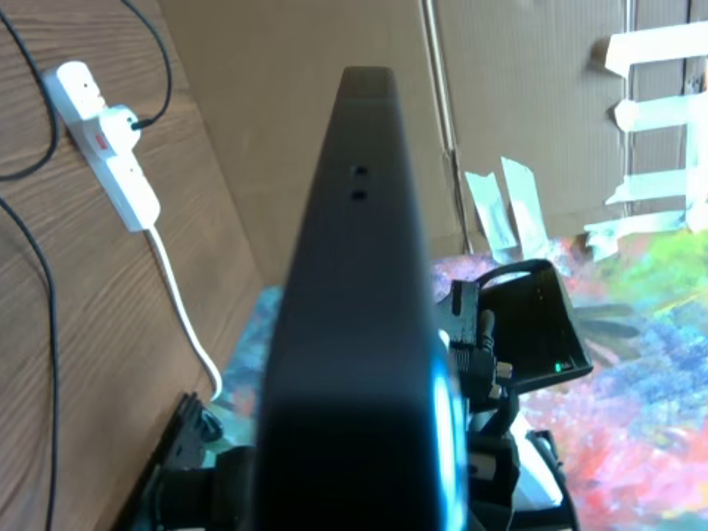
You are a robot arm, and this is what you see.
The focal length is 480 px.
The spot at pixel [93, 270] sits 53.9 cm from the camera.
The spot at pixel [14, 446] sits 40.5 cm from the camera.
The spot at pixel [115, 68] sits 65.0 cm from the camera.
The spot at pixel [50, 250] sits 48.3 cm from the camera.
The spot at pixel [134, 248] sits 61.9 cm from the camera.
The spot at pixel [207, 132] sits 89.9 cm from the camera.
